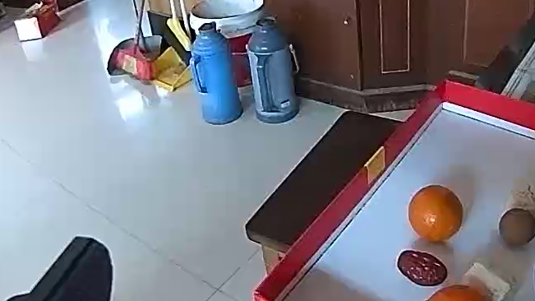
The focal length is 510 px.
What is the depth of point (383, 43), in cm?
164.6
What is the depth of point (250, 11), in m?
1.77
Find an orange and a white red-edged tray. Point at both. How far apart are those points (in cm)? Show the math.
Orange: pixel (434, 208), depth ~ 28.5 cm
White red-edged tray: pixel (338, 297), depth ~ 26.5 cm
Offset across the image ~ 7.3 cm
Depth offset = 28.5 - 26.5 = 2.0 cm
Distance = sqrt(offset across the image**2 + depth offset**2) = sqrt(7.3**2 + 2.0**2) = 7.6 cm
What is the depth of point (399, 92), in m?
1.74
